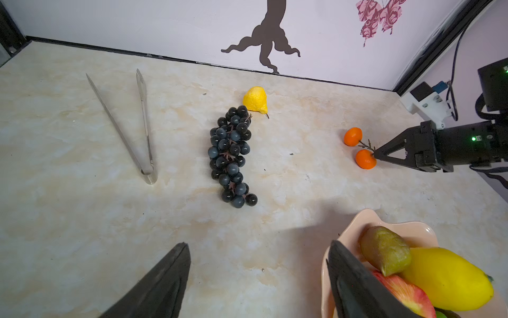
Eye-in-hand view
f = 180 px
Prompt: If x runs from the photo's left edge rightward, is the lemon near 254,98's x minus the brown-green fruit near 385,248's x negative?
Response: yes

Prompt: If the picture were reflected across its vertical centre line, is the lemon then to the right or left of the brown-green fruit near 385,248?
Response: right

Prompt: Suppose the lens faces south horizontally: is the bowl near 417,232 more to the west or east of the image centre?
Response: west

